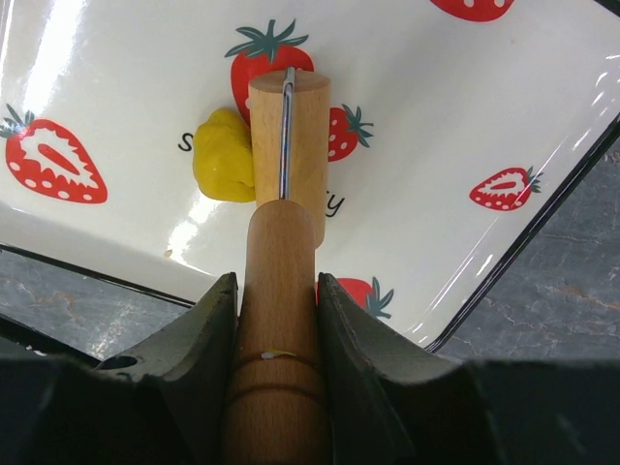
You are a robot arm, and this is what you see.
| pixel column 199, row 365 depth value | 7.0 centimeters |
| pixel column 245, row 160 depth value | 23.1 centimeters |
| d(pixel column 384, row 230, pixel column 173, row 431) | 24.3 centimeters |
